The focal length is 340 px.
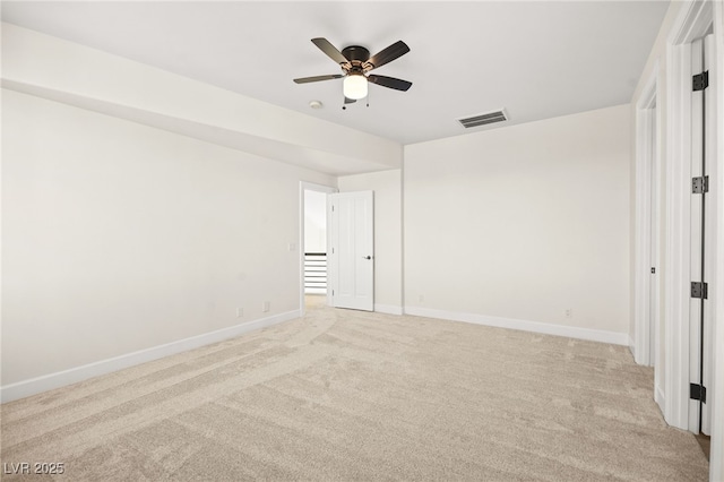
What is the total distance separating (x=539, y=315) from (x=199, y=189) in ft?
15.5

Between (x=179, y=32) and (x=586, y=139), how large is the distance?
459 centimetres

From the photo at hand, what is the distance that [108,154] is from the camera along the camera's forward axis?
329 centimetres

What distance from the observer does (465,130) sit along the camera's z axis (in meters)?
5.01

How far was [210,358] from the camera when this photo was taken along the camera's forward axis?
3.66m

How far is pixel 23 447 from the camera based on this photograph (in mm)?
2113

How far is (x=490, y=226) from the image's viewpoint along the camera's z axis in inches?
197

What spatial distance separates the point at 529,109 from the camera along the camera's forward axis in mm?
4172

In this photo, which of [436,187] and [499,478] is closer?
[499,478]

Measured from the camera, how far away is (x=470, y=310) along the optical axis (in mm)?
5172

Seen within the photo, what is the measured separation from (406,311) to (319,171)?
287cm

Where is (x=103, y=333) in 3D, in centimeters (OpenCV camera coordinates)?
(-250, 89, 327)

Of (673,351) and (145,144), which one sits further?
(145,144)

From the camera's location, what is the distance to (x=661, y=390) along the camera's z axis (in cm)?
250

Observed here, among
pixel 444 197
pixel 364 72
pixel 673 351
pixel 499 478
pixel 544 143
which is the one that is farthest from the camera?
pixel 444 197

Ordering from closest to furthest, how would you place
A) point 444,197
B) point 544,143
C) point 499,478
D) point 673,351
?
point 499,478, point 673,351, point 544,143, point 444,197

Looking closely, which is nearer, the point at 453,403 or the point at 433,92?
the point at 453,403

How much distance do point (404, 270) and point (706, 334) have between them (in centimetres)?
394

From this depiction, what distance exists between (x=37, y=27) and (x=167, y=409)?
3021 millimetres

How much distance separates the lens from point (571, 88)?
360cm

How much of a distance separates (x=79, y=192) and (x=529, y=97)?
15.5 ft

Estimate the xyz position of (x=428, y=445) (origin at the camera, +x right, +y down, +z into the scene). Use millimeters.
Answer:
(414, 1278, 2115)

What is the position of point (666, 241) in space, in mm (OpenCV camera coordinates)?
(2106, 4, 2334)
